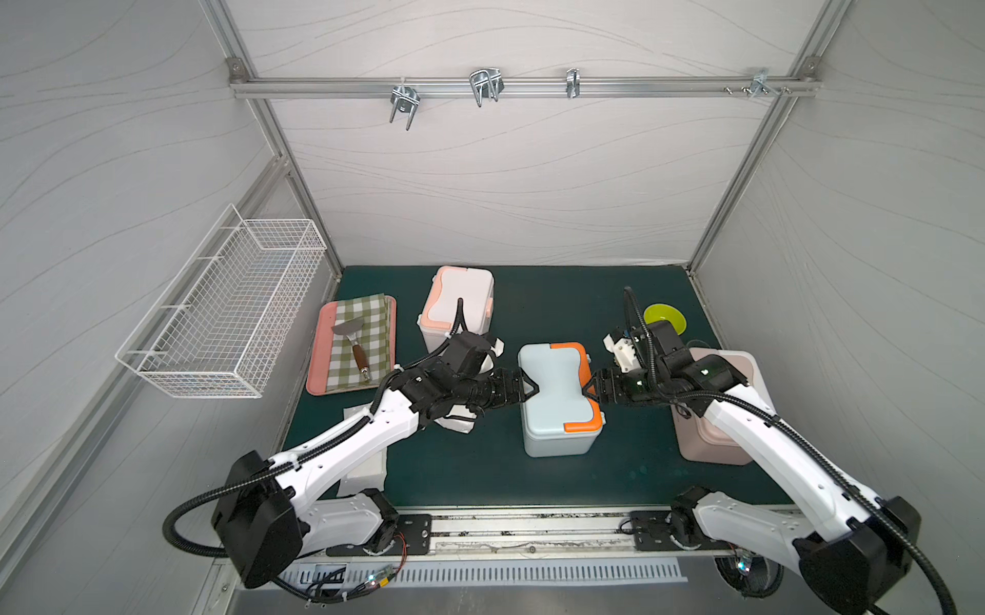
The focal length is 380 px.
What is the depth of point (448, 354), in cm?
60.1
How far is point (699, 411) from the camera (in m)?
0.535
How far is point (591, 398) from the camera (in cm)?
71.8
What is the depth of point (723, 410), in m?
0.500
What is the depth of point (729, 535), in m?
0.588
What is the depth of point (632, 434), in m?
0.852
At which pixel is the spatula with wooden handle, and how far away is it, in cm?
(355, 326), 108.1 cm
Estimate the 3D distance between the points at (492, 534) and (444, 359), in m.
0.423
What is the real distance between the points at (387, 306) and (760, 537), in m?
0.980
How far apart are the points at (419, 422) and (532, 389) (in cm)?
26.0
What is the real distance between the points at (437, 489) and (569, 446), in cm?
29.9
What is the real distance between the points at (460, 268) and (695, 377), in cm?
66.5
